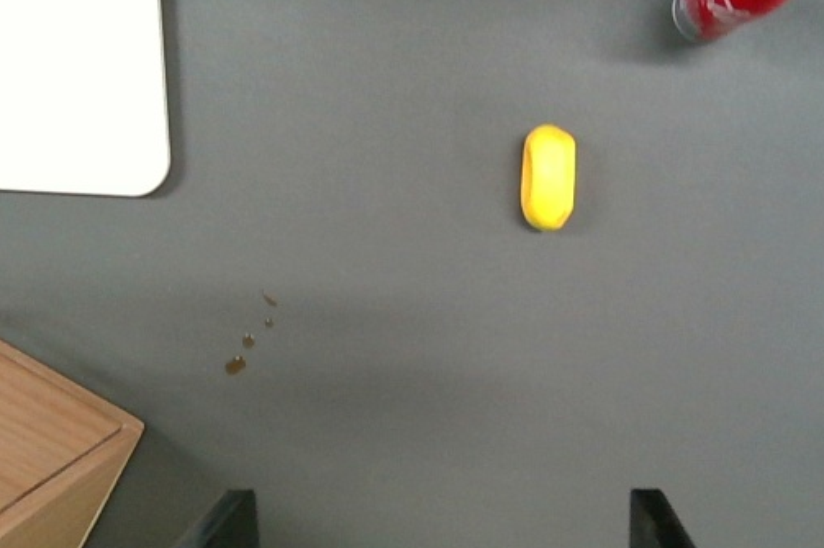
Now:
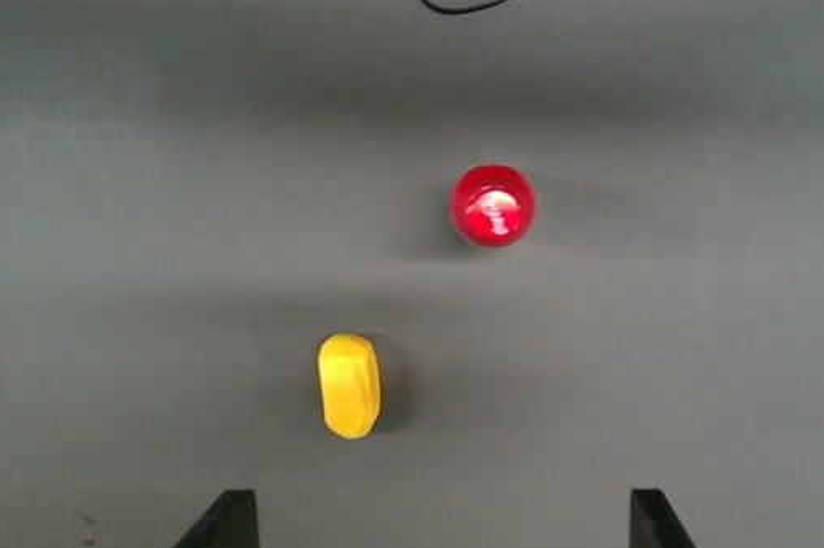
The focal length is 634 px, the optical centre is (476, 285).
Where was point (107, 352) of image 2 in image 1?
[310, 133]
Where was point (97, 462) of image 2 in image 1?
[287, 244]
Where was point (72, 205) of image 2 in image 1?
out of view
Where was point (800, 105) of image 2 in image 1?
out of view
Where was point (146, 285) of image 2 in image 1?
[357, 68]
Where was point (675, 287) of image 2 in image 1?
out of view
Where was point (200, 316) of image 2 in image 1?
[406, 103]
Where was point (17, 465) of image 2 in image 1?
[210, 241]
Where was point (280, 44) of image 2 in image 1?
out of view
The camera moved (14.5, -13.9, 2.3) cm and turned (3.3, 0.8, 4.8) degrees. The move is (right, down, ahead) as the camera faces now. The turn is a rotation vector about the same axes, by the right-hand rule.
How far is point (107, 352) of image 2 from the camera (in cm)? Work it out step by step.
Match in image 1: (310, 133)
Lens distortion: small
Corrected for the turn = (310, 133) rotated by (-3.3, -0.8, -4.8) degrees = (292, 185)
Disparity in x = 292 - 107 = 185 px
Pixels from centre = 292 - 476 = -184 px
Depth = (focal length · move right - pixels from centre · move ahead) / disparity = (634 · 14.5 - (-184) · 2.3) / 185 = (9193 - (-423.2)) / 185 = 9616.2 / 185 = 52.0 cm
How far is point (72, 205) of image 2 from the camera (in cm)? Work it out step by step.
Match in image 1: out of view, so can't triangulate
Depth ≈ 49.1 cm
